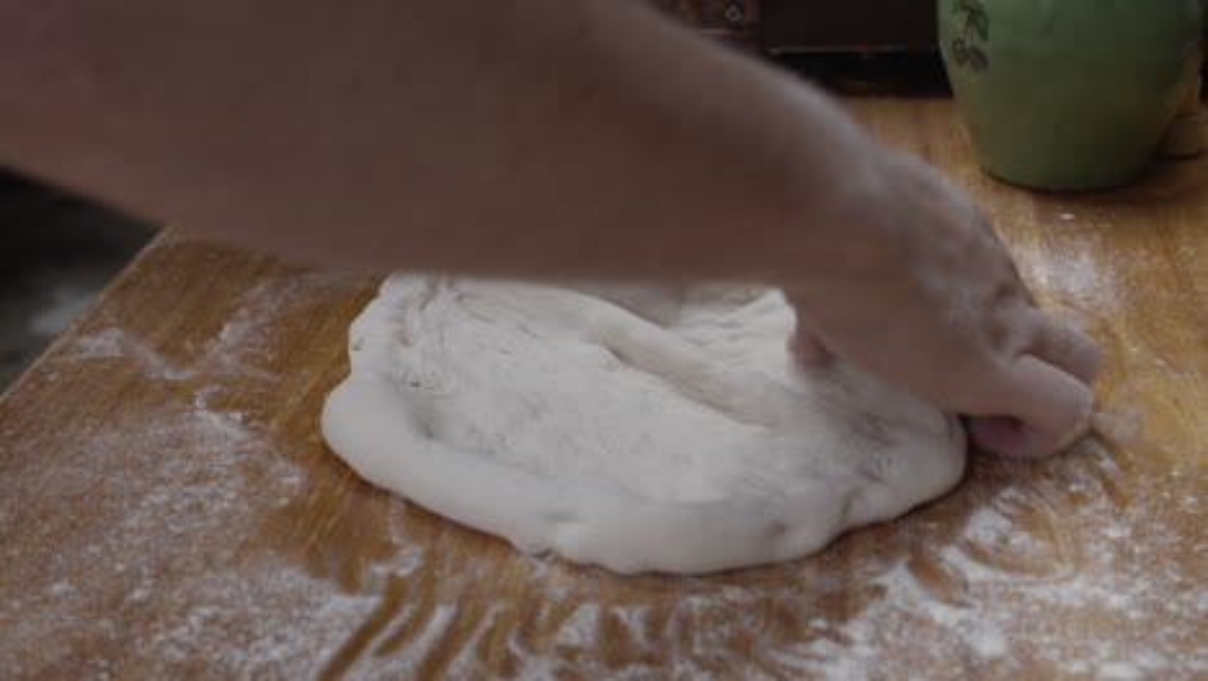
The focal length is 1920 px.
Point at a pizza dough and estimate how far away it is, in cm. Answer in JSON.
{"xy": [628, 424], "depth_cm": 83.9}
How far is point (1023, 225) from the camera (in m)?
1.03
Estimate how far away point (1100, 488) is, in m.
0.81
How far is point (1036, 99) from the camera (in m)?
1.03
